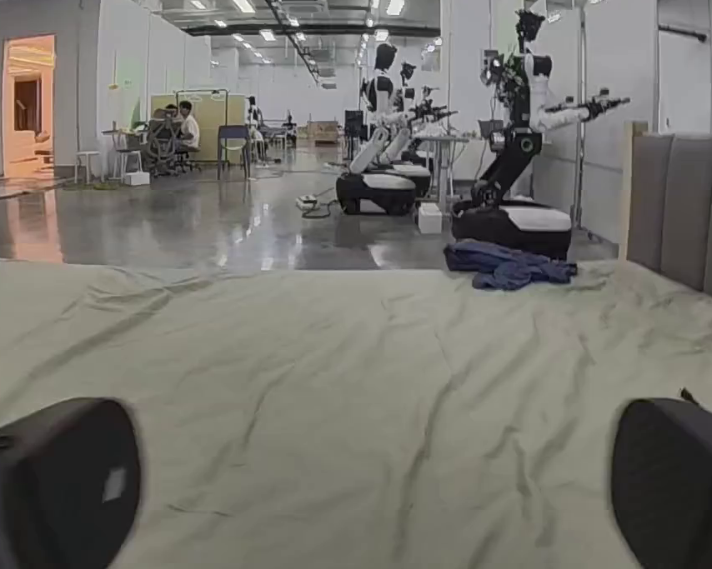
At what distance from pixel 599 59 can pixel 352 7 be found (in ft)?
18.695

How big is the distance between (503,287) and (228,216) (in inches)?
149.95

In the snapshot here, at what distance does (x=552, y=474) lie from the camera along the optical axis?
1.433 ft

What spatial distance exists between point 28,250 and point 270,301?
10.287 ft

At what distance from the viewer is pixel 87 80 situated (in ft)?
19.425

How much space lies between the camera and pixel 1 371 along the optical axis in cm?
55.3

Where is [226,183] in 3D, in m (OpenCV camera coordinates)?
(-1.771, -1.326, 6.186)

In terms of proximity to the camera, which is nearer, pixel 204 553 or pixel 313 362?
pixel 204 553

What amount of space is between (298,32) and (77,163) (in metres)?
4.039

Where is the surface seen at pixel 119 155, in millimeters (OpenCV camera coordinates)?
(-3473, -1750, 6196)

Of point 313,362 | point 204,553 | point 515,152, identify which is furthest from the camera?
point 515,152

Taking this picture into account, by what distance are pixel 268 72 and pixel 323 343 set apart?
23.618ft

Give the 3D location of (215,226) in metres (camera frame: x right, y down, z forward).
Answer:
(-1.238, -0.485, 4.045)

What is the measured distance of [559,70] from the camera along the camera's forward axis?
343.6cm

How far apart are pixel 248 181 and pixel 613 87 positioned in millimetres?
5009

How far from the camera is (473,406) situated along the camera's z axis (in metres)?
0.570

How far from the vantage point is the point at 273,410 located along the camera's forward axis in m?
0.560

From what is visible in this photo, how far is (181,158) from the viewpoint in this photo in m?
6.632

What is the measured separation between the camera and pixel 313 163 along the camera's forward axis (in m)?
6.999

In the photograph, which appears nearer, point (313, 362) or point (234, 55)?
point (313, 362)

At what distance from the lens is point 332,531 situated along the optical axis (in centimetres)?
38.1

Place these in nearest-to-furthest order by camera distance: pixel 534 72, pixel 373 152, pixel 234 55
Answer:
1. pixel 534 72
2. pixel 373 152
3. pixel 234 55

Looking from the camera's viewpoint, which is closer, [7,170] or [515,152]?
[515,152]
